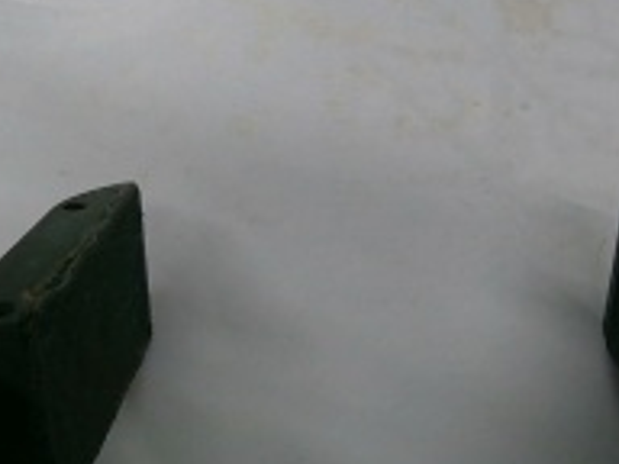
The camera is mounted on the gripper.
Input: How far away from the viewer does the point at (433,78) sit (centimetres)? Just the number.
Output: 12.7
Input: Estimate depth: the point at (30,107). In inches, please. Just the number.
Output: 4.8
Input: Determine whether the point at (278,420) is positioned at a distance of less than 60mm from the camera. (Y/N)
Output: N
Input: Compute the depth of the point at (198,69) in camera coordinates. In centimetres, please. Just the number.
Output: 12.7
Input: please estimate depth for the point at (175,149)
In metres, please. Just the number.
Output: 0.120
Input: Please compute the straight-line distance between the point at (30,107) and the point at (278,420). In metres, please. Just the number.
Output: 0.070
